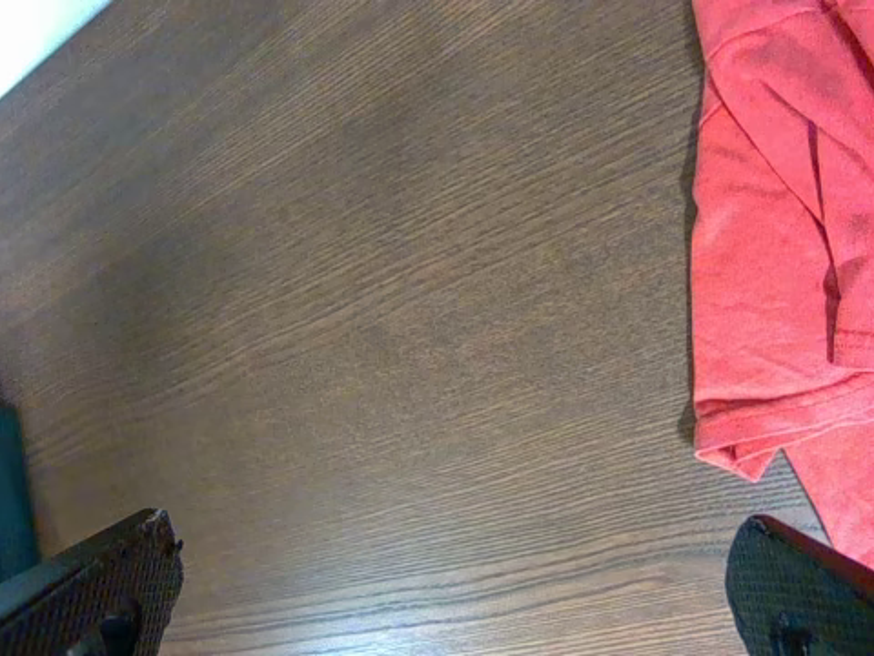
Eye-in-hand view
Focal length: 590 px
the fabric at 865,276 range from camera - 0.228 m.
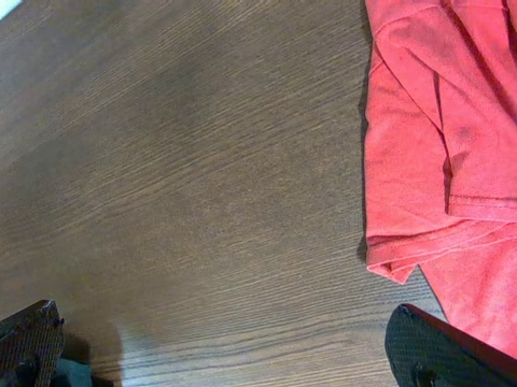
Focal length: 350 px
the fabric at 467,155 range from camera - 0.229 m.
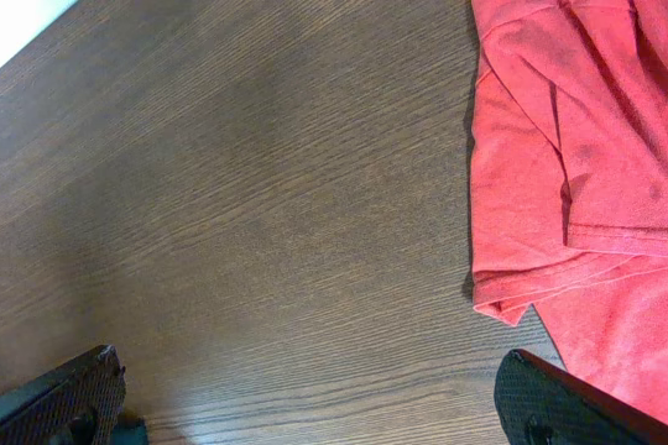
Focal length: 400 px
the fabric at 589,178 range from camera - 0.229 m.
